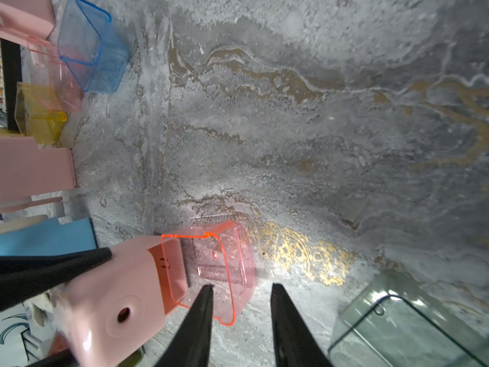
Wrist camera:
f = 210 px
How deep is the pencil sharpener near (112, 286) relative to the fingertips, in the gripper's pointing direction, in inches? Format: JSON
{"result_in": 0.9}
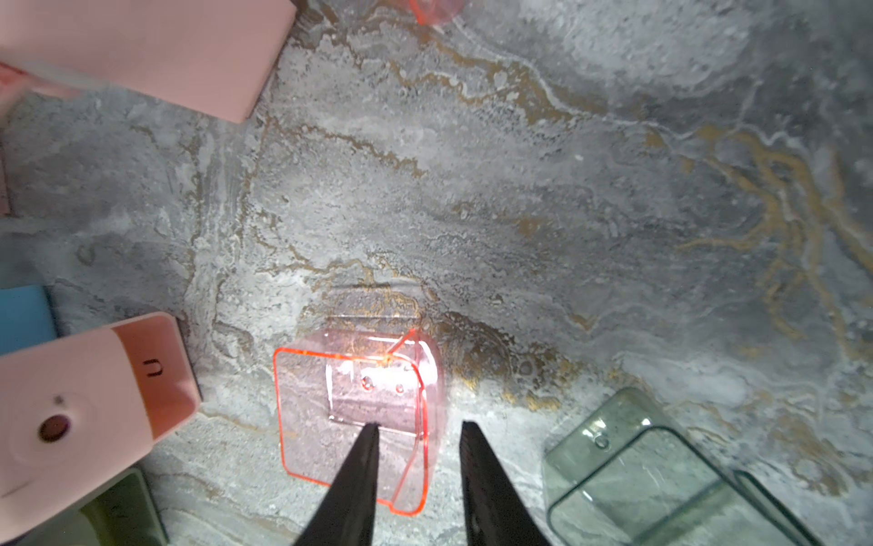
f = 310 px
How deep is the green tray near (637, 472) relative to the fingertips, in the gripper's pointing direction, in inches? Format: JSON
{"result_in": 0.4}
